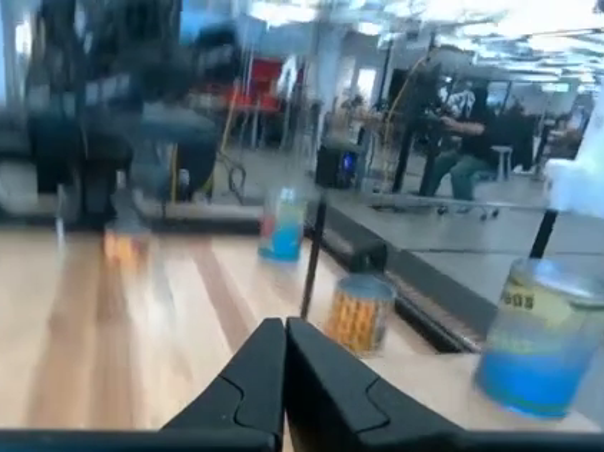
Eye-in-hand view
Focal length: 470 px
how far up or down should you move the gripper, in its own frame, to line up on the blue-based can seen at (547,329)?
Move 9.5 cm down.

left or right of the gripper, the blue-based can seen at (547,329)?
Right, as far as I can tell.

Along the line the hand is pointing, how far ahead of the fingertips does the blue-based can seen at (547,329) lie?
Something like 17.6 cm.

